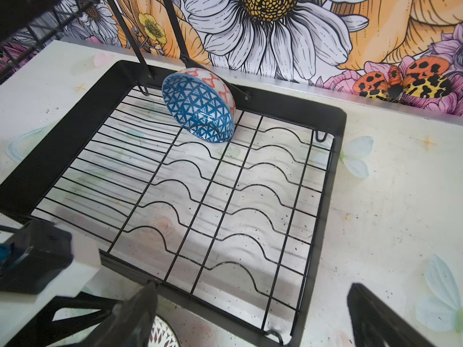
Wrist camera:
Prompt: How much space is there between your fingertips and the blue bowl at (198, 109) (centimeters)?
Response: 31.0 centimeters away.

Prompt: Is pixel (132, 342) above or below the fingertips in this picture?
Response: Pixel (132, 342) appears below the fingertips in the picture.

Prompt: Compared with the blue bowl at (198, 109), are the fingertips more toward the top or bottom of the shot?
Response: The fingertips are closer to the bottom edge than the blue bowl at (198, 109).

